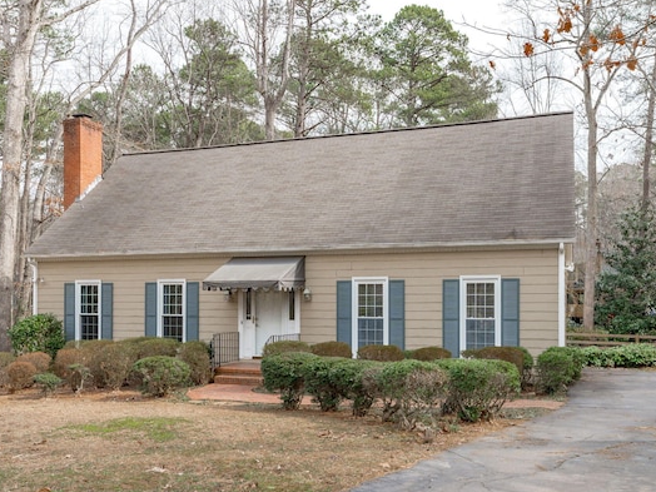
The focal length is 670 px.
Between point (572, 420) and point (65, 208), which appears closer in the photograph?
point (572, 420)

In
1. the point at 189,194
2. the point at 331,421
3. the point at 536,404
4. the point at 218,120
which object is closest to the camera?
the point at 331,421

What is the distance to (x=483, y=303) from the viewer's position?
1455 centimetres

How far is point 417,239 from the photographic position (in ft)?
48.9

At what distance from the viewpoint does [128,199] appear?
65.0ft

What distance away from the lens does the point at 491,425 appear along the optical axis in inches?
377

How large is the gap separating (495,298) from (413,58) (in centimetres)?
2033

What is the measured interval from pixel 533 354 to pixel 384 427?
595 centimetres

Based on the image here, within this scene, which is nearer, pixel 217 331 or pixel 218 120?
pixel 217 331

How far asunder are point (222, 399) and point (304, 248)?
465cm

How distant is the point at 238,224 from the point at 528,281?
734cm

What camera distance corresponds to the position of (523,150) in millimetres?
17274

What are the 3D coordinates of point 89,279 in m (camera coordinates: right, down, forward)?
(-6.39, 0.91, 17.84)

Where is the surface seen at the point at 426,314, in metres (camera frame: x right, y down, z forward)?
(2.16, 1.52, 14.94)

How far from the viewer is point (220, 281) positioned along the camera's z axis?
15.2 meters

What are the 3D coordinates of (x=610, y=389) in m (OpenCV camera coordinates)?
(5.69, 2.91, 13.81)

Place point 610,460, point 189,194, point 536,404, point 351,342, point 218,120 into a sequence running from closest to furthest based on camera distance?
1. point 610,460
2. point 536,404
3. point 351,342
4. point 189,194
5. point 218,120

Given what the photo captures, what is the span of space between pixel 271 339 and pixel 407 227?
4.09 meters

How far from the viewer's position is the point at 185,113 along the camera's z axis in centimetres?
3305

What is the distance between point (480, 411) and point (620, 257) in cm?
1711

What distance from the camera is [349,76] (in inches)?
1241

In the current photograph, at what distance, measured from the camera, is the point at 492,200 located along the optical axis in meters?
15.6

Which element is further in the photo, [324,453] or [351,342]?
[351,342]
